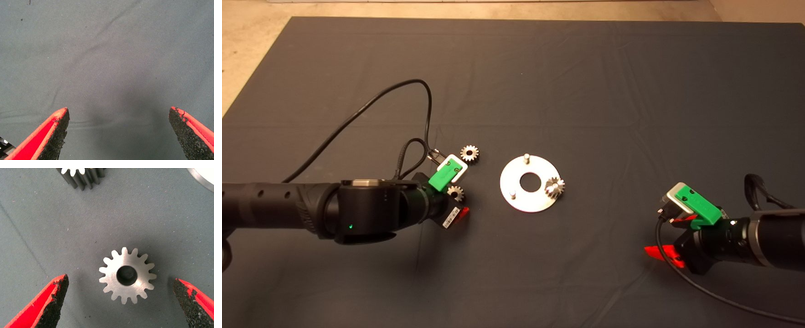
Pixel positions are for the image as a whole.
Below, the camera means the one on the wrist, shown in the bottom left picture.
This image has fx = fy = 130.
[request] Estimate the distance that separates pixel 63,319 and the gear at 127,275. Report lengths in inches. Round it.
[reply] 3 inches
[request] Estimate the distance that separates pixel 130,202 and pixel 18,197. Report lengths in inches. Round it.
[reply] 4 inches
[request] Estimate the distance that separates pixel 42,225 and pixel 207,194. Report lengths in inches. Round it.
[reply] 6 inches
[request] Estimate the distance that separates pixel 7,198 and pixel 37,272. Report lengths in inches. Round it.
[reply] 3 inches
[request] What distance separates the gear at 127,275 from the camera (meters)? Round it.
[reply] 0.11 meters
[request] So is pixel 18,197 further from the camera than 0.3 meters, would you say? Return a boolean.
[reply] false
